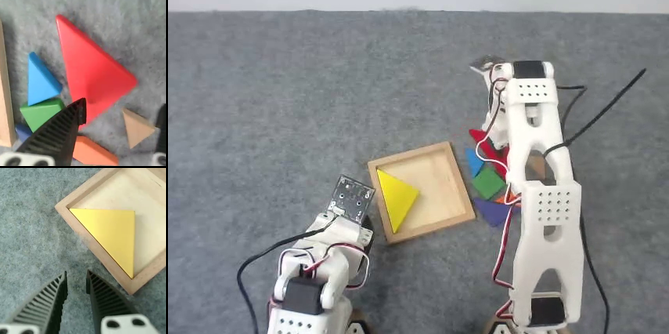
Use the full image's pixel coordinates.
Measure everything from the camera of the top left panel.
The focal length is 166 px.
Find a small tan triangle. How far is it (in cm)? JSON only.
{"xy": [137, 130], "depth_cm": 13.9}
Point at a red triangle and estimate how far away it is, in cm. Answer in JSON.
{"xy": [89, 78], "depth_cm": 11.8}
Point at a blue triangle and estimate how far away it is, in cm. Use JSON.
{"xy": [39, 81], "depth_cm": 12.0}
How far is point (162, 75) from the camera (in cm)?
11.9
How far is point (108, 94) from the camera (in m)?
0.122
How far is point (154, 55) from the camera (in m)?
0.112
